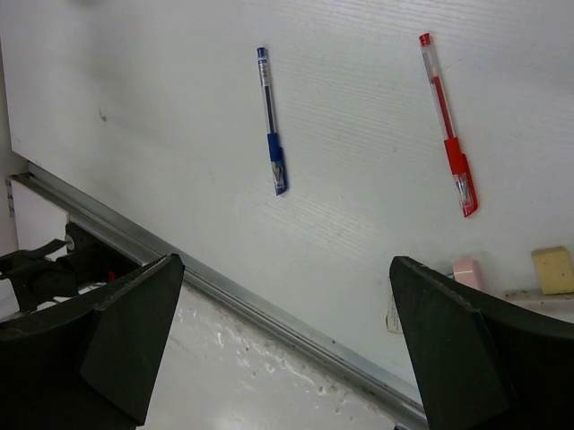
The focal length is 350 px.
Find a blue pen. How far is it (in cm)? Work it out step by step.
Pixel: (272, 121)
Opposite edges: (260, 48), (282, 193)
Size in the image = √((282 - 260)² + (193 - 48)²) = 147 px
Real size ≈ 14.6 cm
Distance = focal length · real size / size in the image = 350 · 14.6 / 147 = 34.8 cm
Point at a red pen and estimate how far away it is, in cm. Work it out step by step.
Pixel: (448, 125)
Opposite edges: (423, 34), (472, 213)
Size in the image = √((472 - 423)² + (213 - 34)²) = 186 px
Real size ≈ 14.7 cm
Distance = focal length · real size / size in the image = 350 · 14.7 / 186 = 27.7 cm
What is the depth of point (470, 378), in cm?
8.4
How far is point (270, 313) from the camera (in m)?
0.44
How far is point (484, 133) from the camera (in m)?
0.27
